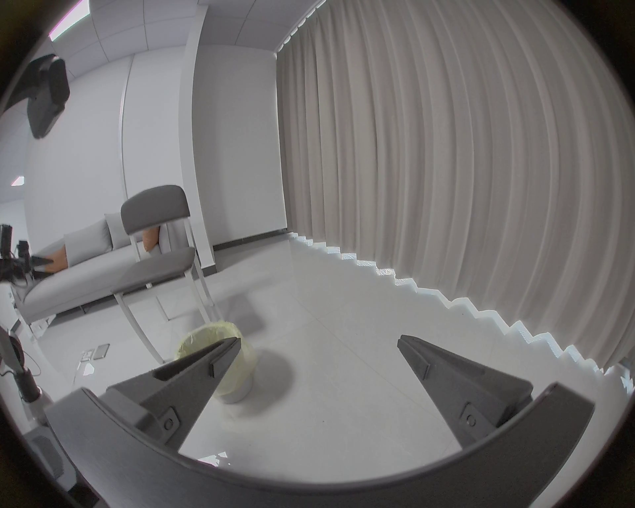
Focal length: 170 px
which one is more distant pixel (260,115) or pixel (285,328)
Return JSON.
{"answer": "pixel (260,115)"}
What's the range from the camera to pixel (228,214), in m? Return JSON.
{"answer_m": 2.02}
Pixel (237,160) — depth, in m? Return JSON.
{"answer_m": 1.88}
